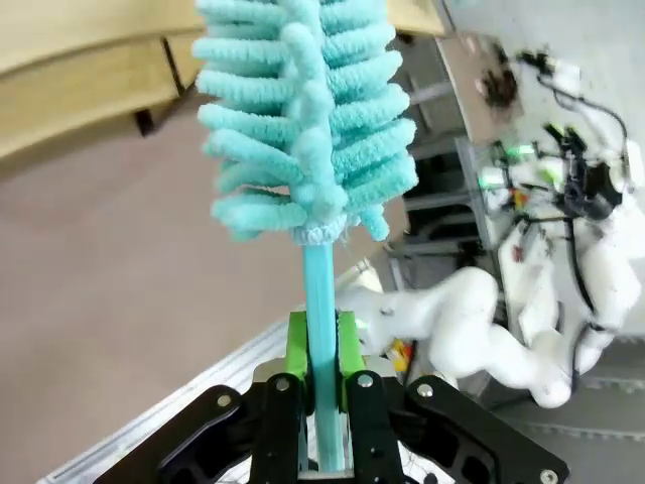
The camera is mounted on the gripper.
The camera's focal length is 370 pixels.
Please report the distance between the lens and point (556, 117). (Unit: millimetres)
2465 millimetres
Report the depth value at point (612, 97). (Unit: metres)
2.116 metres
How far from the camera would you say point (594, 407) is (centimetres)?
230.4 centimetres
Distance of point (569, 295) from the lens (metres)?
2.695 metres
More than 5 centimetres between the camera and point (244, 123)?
yes
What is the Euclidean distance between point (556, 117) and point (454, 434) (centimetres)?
323.7 centimetres
